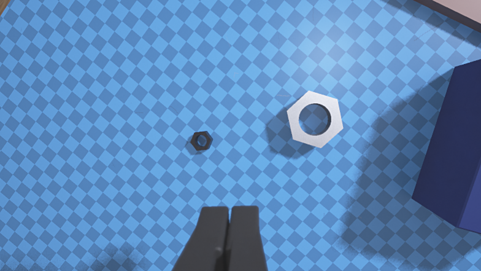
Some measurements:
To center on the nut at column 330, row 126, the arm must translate right.
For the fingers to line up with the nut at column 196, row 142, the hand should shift 1.3 in left.
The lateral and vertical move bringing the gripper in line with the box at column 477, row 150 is 4.7 in right and 0.6 in up.
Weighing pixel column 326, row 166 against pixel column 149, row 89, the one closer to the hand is pixel column 326, row 166.
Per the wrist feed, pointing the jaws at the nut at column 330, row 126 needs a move up.
